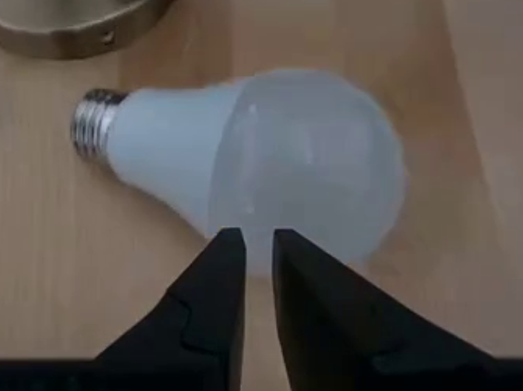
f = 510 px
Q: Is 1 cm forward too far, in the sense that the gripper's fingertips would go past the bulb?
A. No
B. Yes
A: A
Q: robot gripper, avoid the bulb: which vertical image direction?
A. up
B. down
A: B
